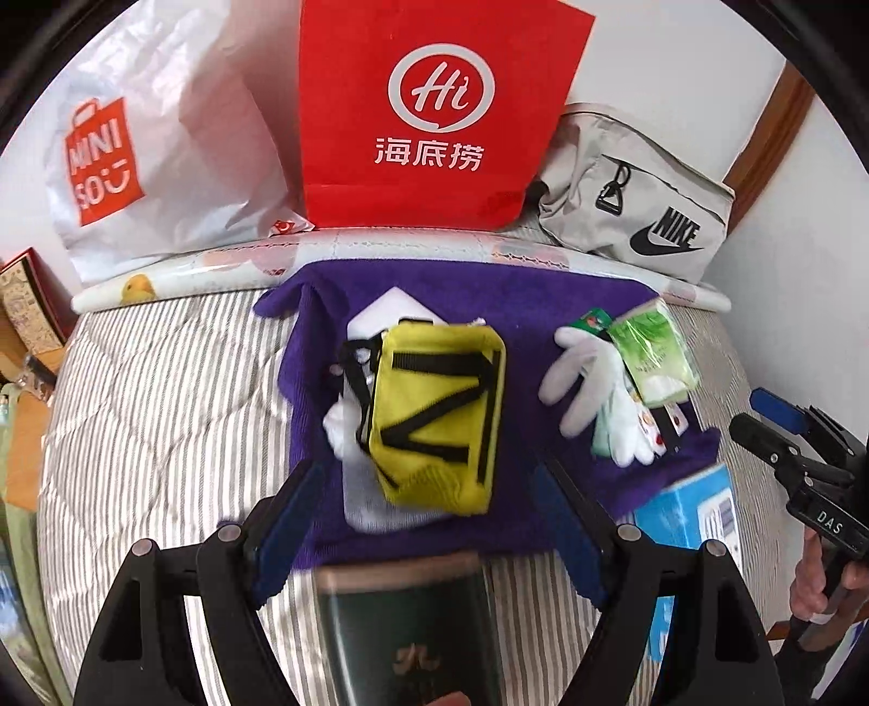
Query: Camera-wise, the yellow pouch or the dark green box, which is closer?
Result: The dark green box is closest.
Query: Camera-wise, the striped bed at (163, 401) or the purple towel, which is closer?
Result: The striped bed is closest.
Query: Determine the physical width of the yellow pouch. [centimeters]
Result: 7.8 cm, roughly.
